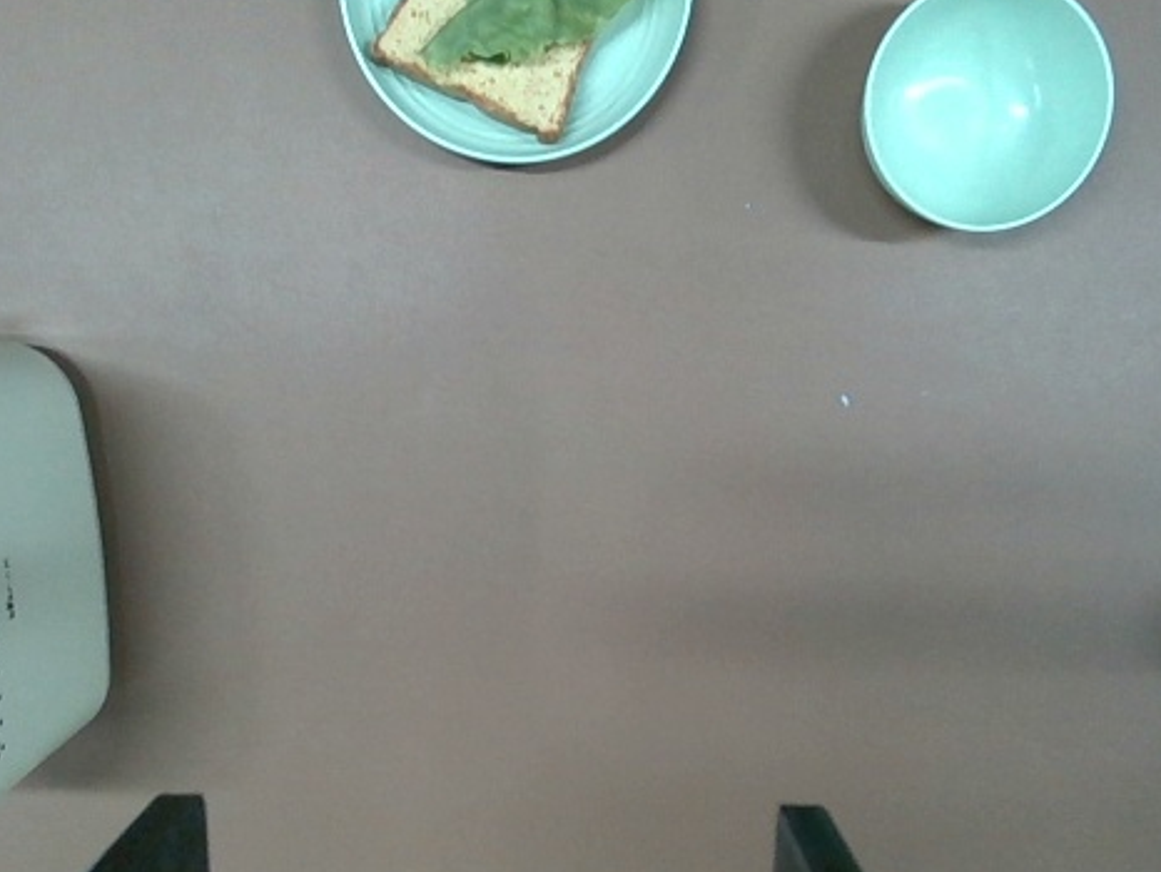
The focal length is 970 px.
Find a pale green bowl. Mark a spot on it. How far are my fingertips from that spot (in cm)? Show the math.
Where the fingertips would meet: pixel (492, 856), depth: about 16.4 cm
Pale green bowl: pixel (990, 83), depth: about 55.3 cm
Forward = object depth - fingertip depth = 55.3 - 16.4 = 38.9 cm
Right of the fingertips: about 26.2 cm
Down from the fingertips: about -29.8 cm
Straight-line distance = sqrt(forward^2 + right^2 + down^2) = sqrt(38.9^2 + 26.2^2 + (-29.8)^2) = 55.6 cm
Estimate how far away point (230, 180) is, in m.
0.576
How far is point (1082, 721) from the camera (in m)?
0.628
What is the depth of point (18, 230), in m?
0.580
